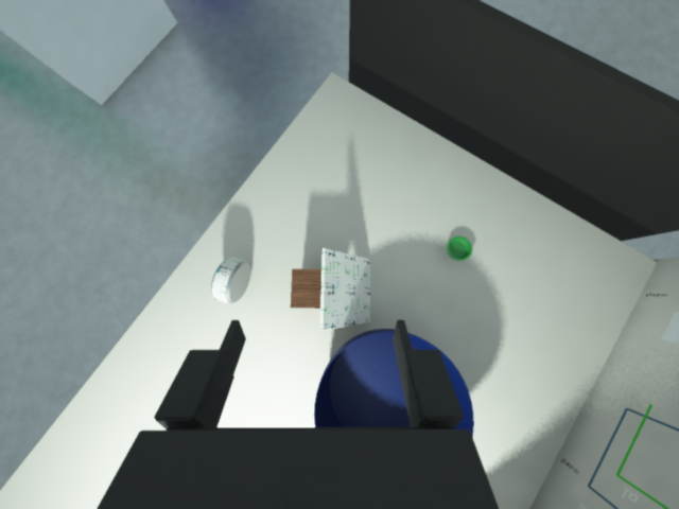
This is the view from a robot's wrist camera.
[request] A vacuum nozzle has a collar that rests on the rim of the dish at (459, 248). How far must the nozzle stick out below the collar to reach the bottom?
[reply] 0.01 metres
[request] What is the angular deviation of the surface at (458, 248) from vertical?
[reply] 88 degrees
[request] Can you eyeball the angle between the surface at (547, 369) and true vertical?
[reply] 90 degrees
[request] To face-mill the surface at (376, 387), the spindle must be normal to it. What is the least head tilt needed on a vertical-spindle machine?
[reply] 0 degrees
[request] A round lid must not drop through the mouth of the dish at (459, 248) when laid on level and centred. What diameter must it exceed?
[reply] 0.04 metres
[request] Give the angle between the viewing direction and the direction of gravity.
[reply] 9 degrees
